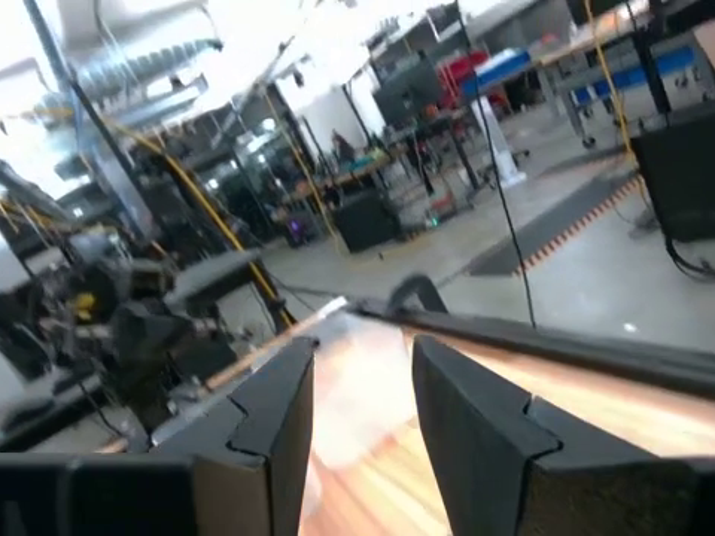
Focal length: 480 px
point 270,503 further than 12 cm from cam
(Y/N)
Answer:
N
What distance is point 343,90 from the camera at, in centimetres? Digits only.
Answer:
486.1
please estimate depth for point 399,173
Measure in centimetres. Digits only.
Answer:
449.1
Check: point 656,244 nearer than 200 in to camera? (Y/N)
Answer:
Y
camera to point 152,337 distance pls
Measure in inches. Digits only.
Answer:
20.1
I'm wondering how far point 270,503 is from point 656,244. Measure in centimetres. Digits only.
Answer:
262.9
